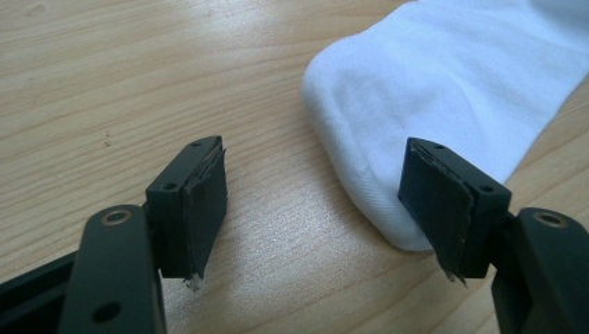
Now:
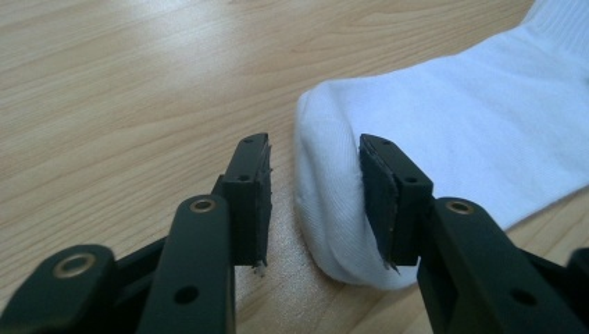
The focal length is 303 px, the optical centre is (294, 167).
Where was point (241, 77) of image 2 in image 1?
[336, 17]
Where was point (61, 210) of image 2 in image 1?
[166, 115]
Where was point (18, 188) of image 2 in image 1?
[127, 91]
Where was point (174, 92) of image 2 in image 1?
[271, 23]
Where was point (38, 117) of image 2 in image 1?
[143, 32]
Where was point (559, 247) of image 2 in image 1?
out of view
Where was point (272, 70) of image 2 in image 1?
[368, 13]
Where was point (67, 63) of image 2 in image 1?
out of view
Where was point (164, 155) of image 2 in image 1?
[262, 78]
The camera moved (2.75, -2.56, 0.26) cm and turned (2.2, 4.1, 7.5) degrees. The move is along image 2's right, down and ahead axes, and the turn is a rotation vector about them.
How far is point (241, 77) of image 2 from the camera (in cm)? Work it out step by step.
Same point in image 1: (336, 17)
Lens distortion: small
With the camera's turn undone = (336, 17) rotated by (-2.2, -4.1, -7.5) degrees = (295, 29)
Shift in x = 295 - 241 = 54 px
Pixels from centre = 295 - 294 = 1 px
Depth = (focal length * move right - pixels from centre * move ahead) / shift = (303 * 2.75 - 1 * 0.26) / 54 = (833.25 - 0.26) / 54 = 832.99 / 54 = 15.4 cm
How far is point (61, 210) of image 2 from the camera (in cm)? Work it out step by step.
Same point in image 1: (166, 115)
Lens distortion: small
With the camera's turn undone = (166, 115) rotated by (-2.2, -4.1, -7.5) degrees = (135, 144)
Shift in x = 135 - 61 = 74 px
Pixels from centre = 135 - 294 = -159 px
Depth = (focal length * move right - pixels from centre * move ahead) / shift = (303 * 2.75 - (-159) * 0.26) / 74 = (833.25 - (-41.34)) / 74 = 874.59 / 74 = 11.8 cm
